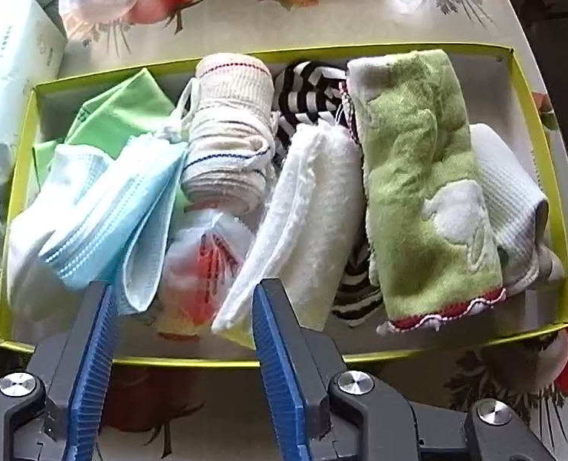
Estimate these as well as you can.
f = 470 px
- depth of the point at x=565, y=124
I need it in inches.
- 18.8 inches or so.
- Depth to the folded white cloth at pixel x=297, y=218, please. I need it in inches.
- Estimated at 7.8 inches.
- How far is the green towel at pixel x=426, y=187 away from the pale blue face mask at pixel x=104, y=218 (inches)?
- 5.0 inches
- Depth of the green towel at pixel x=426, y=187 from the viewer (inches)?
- Close to 7.0 inches.
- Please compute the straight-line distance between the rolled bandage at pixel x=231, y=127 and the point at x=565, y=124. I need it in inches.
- ~18.0 inches
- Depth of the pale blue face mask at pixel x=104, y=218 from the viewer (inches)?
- That's 6.9 inches.
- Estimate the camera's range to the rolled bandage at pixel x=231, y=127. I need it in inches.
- 8.2 inches.
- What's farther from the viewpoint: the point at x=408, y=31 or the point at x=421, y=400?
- The point at x=408, y=31 lies farther out.
